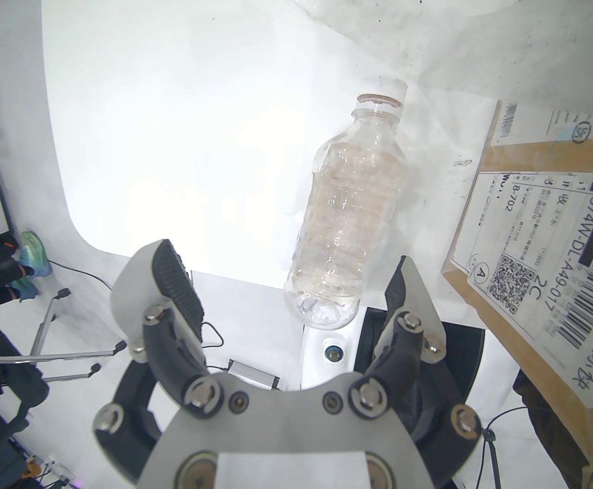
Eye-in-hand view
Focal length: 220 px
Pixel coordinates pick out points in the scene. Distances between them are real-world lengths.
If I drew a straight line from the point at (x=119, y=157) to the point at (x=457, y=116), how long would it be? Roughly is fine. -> 323 millimeters
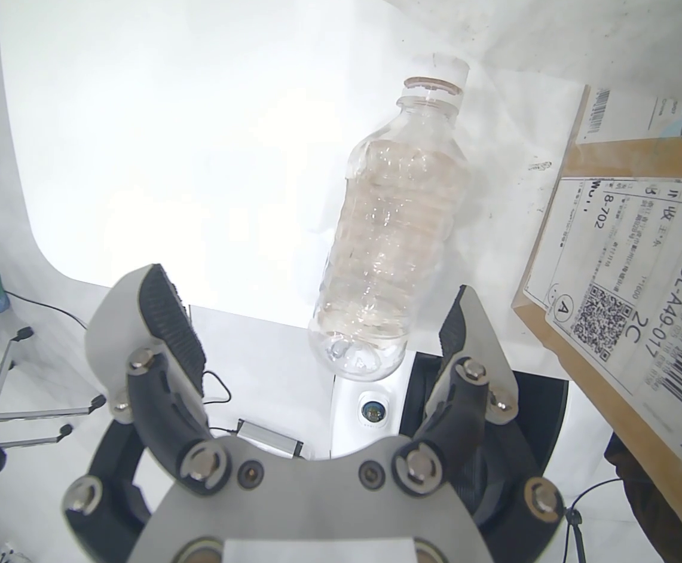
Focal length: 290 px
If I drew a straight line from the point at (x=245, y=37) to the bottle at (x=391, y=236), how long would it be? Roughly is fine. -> 162 millimeters
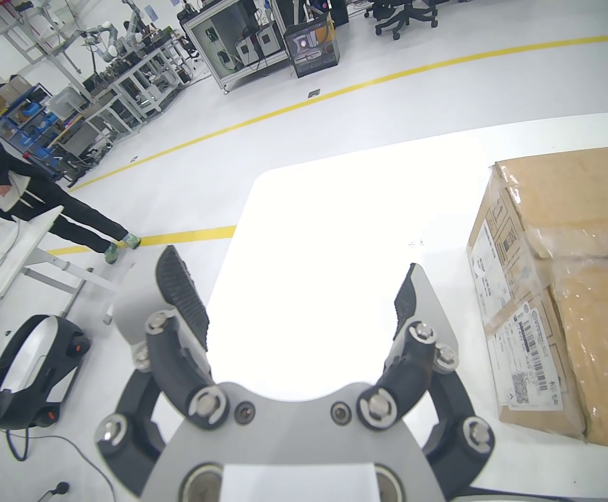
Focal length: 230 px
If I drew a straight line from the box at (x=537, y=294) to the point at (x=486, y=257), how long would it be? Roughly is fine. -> 108 millimeters
